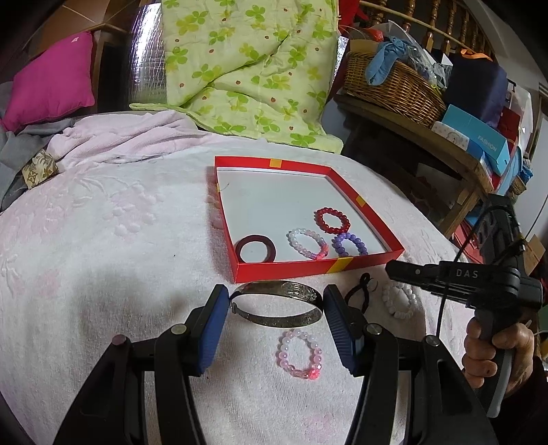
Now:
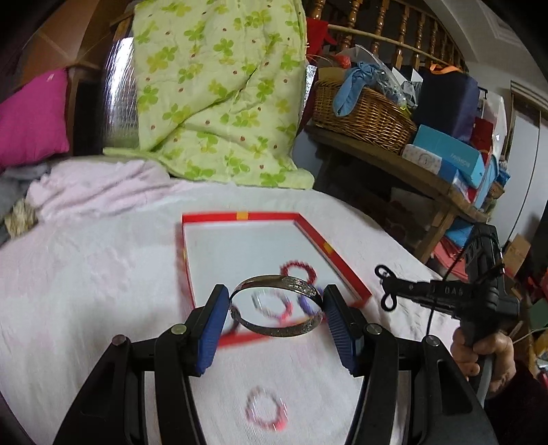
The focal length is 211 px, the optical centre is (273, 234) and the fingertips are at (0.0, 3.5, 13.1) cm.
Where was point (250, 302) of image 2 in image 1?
[286, 239]
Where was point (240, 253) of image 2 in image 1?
[274, 196]
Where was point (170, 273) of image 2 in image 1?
[201, 209]
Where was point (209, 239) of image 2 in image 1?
[242, 182]
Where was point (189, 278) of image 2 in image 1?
[222, 214]
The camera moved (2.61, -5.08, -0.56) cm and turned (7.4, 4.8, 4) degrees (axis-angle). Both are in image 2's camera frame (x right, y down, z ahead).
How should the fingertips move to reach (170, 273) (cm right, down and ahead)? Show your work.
Match in image 1: (201, 209)
Lens distortion: too large to triangulate
Depth by eye ~ 28.8 cm
Right of the camera ~ -15.6 cm
Down from the camera ~ 5.8 cm
From the fingertips = (right, down, depth) - fingertips = (-15.6, 5.8, 28.8) - (0.0, 3.5, 13.1) = (-15.6, 2.3, 15.7) cm
Between the fingers? no
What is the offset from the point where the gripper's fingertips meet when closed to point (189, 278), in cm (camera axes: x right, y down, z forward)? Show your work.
Match in image 1: (222, 214)
Lens distortion: too large to triangulate
Depth by eye ~ 27.7 cm
Right of the camera ~ -11.9 cm
Down from the camera ~ 6.2 cm
From the fingertips = (right, down, depth) - fingertips = (-11.9, 6.2, 27.7) - (0.0, 3.5, 13.1) = (-11.9, 2.7, 14.6) cm
Between the fingers? no
